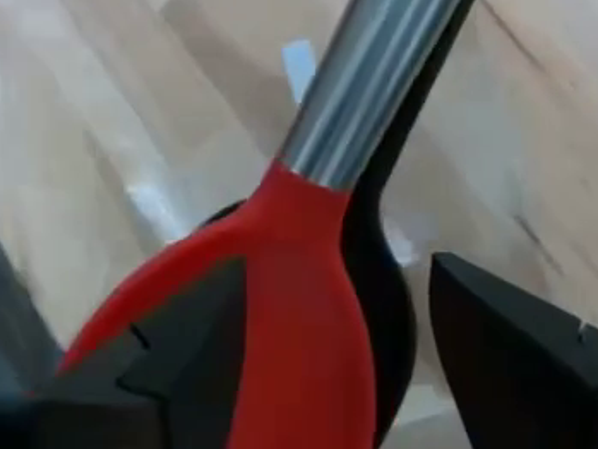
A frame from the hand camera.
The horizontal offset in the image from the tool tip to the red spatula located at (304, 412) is 0.4 inches left.
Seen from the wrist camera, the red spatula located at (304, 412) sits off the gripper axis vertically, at 1.0 inches down.
